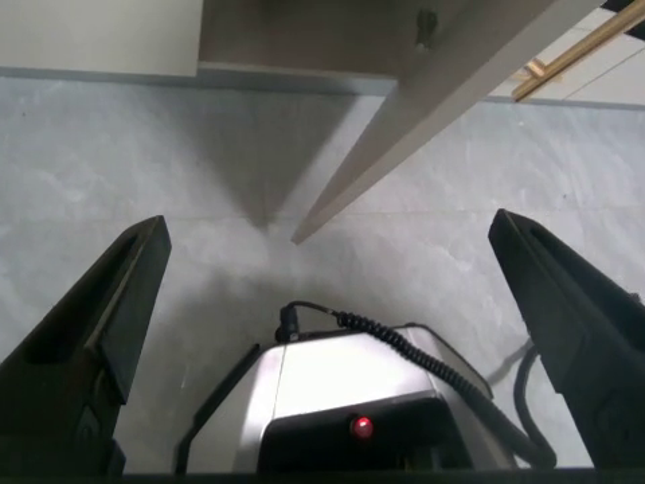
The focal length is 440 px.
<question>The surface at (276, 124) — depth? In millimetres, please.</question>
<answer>around 840 mm</answer>
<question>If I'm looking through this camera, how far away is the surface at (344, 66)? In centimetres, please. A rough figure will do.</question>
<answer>around 77 cm</answer>
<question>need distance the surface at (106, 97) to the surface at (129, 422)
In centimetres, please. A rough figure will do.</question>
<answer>around 54 cm</answer>
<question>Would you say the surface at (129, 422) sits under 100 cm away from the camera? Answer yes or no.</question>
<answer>yes</answer>
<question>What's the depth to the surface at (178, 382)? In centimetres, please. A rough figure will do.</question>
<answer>around 71 cm</answer>
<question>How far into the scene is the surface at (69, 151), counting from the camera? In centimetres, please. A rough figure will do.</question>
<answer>around 72 cm</answer>
